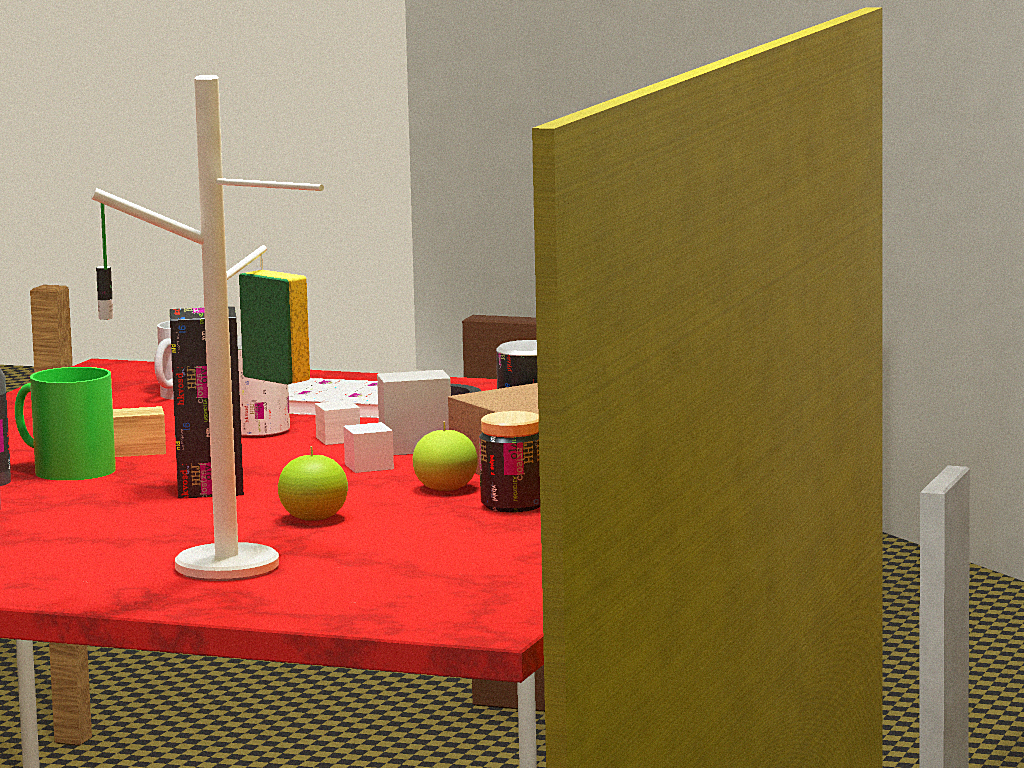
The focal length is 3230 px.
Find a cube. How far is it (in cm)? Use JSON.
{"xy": [368, 447], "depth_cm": 356.2}
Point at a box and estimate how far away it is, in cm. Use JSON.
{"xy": [413, 406], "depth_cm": 363.7}
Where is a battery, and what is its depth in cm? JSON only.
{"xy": [104, 293], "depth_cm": 308.9}
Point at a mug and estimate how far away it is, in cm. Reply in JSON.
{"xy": [69, 423], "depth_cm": 354.8}
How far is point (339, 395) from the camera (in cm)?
389.3
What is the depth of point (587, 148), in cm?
283.2
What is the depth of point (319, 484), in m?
3.320
